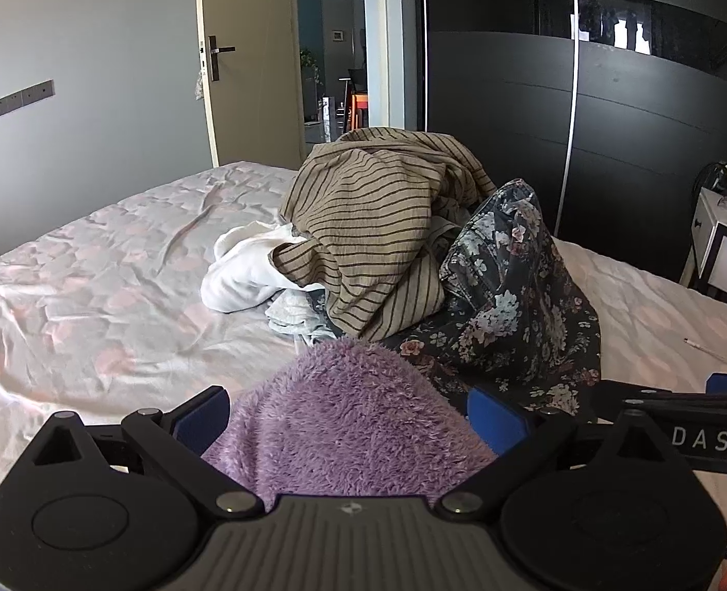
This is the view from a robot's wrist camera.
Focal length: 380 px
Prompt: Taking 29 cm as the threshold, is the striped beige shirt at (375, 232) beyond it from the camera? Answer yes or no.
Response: Yes

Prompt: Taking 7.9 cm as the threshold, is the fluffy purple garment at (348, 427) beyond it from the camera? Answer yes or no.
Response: Yes

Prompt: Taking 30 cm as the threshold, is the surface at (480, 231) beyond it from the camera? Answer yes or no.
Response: Yes

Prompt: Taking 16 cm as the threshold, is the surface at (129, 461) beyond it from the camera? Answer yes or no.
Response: No

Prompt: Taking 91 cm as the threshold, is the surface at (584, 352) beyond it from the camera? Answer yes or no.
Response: No

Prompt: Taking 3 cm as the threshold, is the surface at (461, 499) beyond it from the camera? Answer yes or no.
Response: Yes

